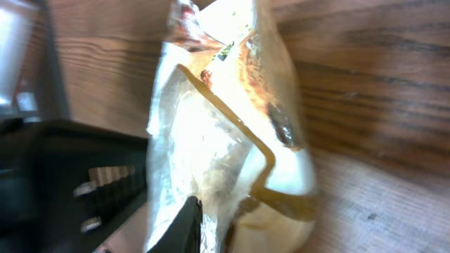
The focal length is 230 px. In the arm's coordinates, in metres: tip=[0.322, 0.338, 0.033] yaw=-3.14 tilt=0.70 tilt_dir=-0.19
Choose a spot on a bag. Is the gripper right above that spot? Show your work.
Bag: pixel (225, 120)
Spot straight below the gripper: (265, 176)
Error right in the picture ≈ -0.021 m
Error up in the picture ≈ 0.028 m
Picture right, in the arm's axes = (cos(yaw), sin(yaw)) = (cos(-3.14), sin(-3.14)) = (-1.000, -0.002)
Picture up, in the arm's axes = (-sin(yaw), cos(yaw)) = (0.002, -1.000)
Move = error right × picture right + error up × picture up = -0.021 × (-1.000, -0.002) + 0.028 × (0.002, -1.000) = (0.021, -0.028) m
Goal = tip + move = (0.322, 0.338) + (0.021, -0.028) = (0.343, 0.310) m
Distance to move = √(0.021² + (-0.028)²) = 0.035 m
Lined up (within 0.02 m)? 0.035 ≥ 0.02, so no
